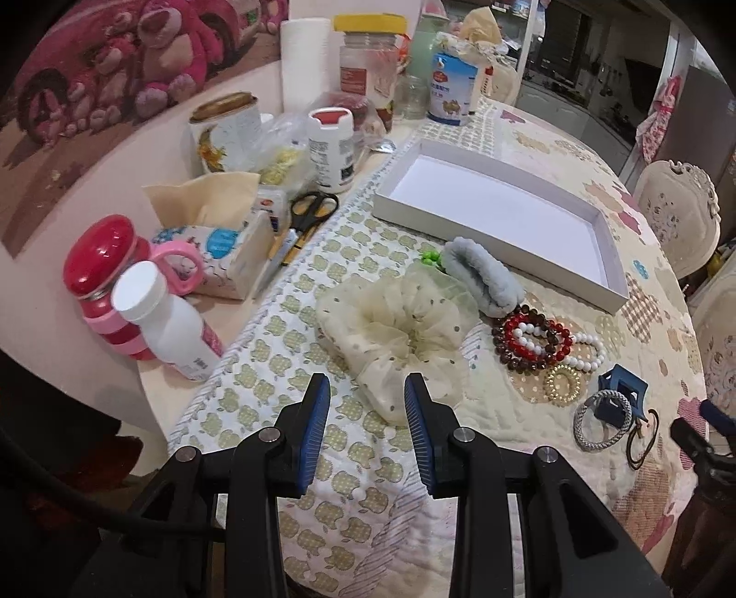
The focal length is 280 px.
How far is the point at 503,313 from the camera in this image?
23.1cm

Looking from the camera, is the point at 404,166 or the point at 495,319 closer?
the point at 495,319

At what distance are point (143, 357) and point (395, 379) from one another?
0.228 meters

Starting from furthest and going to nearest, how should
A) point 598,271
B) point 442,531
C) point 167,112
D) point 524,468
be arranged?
point 598,271 > point 167,112 > point 442,531 > point 524,468

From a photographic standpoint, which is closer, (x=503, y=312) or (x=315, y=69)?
(x=503, y=312)

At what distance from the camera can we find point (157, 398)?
196mm

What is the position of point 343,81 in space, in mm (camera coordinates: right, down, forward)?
(-44, -410, 385)

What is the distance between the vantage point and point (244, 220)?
0.237 m

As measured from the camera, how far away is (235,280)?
0.233 meters

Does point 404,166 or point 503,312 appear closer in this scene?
point 503,312

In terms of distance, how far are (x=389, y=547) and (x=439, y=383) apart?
0.126 m

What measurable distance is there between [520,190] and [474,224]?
6.11 inches

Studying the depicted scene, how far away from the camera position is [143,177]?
20.7 centimetres

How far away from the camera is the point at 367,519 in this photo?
15.6cm

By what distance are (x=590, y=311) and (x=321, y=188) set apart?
0.372 metres

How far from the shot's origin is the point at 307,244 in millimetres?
289

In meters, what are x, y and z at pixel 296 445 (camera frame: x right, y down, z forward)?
(-0.021, 0.040, 0.075)

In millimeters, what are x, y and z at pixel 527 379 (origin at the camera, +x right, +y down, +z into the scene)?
(142, 63, 218)

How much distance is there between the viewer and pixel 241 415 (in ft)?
0.626

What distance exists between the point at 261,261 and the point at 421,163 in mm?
296

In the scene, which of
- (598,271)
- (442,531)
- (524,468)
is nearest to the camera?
(524,468)

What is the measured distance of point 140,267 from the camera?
138 millimetres

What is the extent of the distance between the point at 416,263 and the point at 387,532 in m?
0.241
